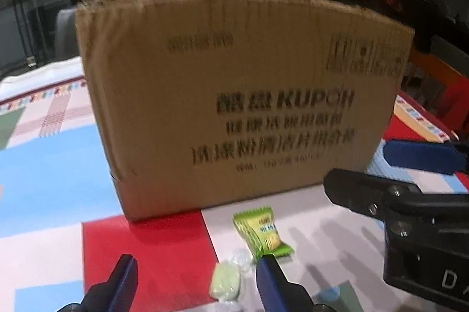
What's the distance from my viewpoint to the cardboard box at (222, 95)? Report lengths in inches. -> Around 5.5 in
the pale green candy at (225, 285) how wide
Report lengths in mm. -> Around 18 mm
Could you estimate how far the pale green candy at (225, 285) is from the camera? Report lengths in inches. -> Around 6.3 in
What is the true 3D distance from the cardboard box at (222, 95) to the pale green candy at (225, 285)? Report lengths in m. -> Around 0.113 m
